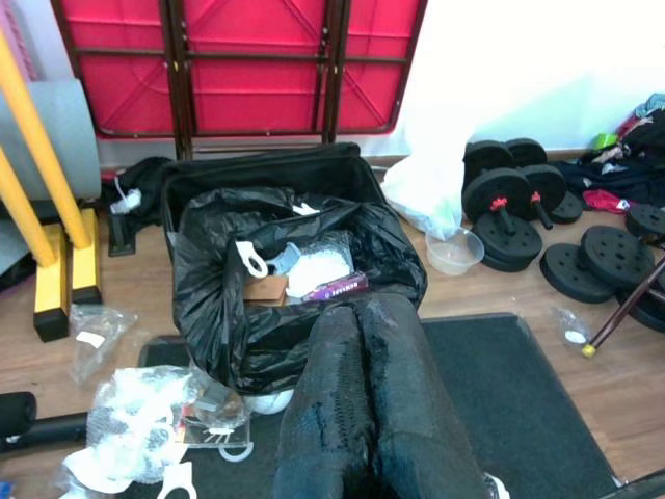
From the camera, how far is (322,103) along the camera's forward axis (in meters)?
1.137

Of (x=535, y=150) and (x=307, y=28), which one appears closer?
(x=307, y=28)

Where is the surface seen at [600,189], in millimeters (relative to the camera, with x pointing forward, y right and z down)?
(1511, 941, -218)

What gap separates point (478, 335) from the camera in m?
1.033

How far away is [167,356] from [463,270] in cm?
78.7

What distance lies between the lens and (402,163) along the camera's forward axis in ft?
4.085

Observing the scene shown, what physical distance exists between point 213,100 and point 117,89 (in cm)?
22.1

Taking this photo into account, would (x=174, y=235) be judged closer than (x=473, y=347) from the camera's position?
Yes

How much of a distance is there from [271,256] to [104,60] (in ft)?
1.933

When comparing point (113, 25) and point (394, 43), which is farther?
point (394, 43)

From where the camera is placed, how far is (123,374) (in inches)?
31.68

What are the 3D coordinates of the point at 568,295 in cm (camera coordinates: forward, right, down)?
(117.1, 64.2, 12.7)

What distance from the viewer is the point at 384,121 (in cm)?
125.7

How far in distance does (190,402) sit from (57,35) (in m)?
0.863

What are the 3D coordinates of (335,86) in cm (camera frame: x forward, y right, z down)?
(107.7, -0.9, -41.9)

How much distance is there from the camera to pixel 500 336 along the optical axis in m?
1.040

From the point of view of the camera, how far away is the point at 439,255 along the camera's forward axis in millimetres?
1208

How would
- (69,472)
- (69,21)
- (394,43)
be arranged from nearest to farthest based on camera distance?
(69,472)
(69,21)
(394,43)

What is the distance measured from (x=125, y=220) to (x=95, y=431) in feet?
1.873

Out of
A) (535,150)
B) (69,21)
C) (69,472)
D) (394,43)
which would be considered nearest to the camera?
(69,472)

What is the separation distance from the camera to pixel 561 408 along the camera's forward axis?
0.929m

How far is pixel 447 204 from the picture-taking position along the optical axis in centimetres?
122.5

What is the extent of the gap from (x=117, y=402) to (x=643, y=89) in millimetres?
1915
